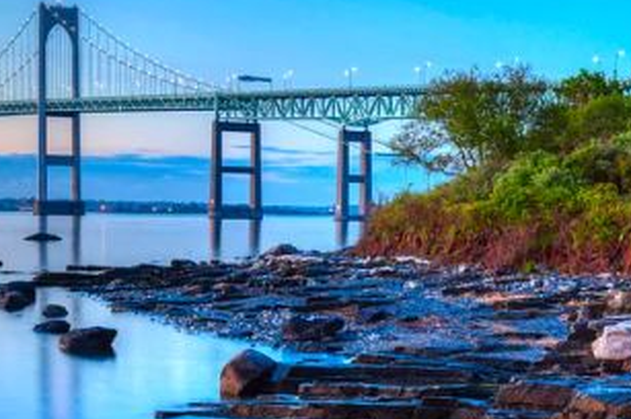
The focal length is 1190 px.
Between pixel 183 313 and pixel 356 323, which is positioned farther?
pixel 183 313

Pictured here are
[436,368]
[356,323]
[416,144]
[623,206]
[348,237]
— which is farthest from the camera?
[348,237]

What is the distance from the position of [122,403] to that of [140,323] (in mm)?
7527

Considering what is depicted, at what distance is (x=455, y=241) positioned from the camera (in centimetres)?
2419

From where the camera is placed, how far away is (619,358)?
9.70m

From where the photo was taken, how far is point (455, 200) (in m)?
27.3

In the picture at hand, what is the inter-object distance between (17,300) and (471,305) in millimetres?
9696

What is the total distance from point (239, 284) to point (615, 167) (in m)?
7.78

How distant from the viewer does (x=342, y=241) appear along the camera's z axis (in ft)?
184

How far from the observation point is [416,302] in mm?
17402

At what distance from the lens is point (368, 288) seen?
20.1 metres

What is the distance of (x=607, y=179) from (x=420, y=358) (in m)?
13.7

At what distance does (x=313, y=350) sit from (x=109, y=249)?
3575 cm

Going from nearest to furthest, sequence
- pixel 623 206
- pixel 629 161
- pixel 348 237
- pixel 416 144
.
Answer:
pixel 623 206, pixel 629 161, pixel 416 144, pixel 348 237

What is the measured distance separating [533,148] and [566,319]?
19.1 m

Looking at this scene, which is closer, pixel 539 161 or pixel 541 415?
pixel 541 415

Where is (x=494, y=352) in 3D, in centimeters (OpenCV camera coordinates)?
(174, 139, 1158)

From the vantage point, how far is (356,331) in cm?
1532

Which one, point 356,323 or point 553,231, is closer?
point 356,323

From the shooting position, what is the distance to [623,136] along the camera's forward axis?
87.2ft

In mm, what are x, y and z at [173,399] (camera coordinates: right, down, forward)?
(-1373, 1838, 11404)

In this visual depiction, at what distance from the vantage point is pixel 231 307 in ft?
66.1

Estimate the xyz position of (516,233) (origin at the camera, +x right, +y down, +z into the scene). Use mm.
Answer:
(3603, 433, 21450)
